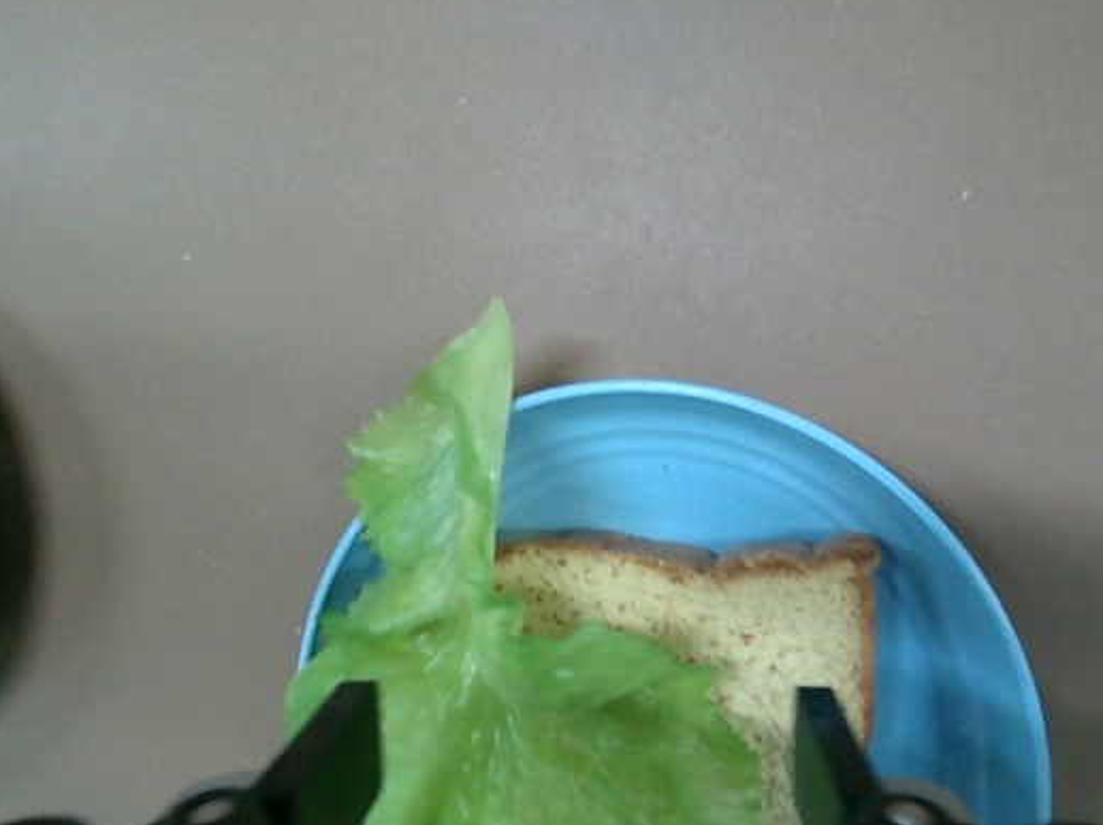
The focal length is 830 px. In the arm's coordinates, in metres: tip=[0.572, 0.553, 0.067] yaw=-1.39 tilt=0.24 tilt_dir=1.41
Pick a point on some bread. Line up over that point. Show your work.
Bread: at (773, 615)
Spot straight below the gripper: (633, 662)
Error right in the image ≈ 0.031 m
Error up in the image ≈ 0.009 m
Image right, in the arm's axes = (cos(yaw), sin(yaw)) = (cos(-1.39), sin(-1.39)) = (0.180, -0.984)
Image up, in the arm's axes = (-sin(yaw), cos(yaw)) = (0.984, 0.180)
Move = error right × image right + error up × image up = 0.031 × (0.180, -0.984) + 0.009 × (0.984, 0.180) = (0.014, -0.029) m
Goal = tip + move = (0.572, 0.553) + (0.014, -0.029) = (0.586, 0.524) m
Length of the move = √(0.014² + (-0.029)²) = 0.032 m
Already lined up (within 0.02 m)? 0.032 ≥ 0.02, so no
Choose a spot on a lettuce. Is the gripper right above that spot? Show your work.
Lettuce: at (572, 785)
Spot straight below the gripper: (633, 662)
Error right in the image ≈ -0.019 m
Error up in the image ≈ -0.035 m
Image right, in the arm's axes = (cos(yaw), sin(yaw)) = (cos(-1.39), sin(-1.39)) = (0.180, -0.984)
Image up, in the arm's axes = (-sin(yaw), cos(yaw)) = (0.984, 0.180)
Move = error right × image right + error up × image up = -0.019 × (0.180, -0.984) + (-0.035) × (0.984, 0.180) = (-0.038, 0.012) m
Goal = tip + move = (0.572, 0.553) + (-0.038, 0.012) = (0.534, 0.565) m
Length of the move = √((-0.038)² + 0.012²) = 0.040 m
Lined up (within 0.02 m)? 0.040 ≥ 0.02, so no
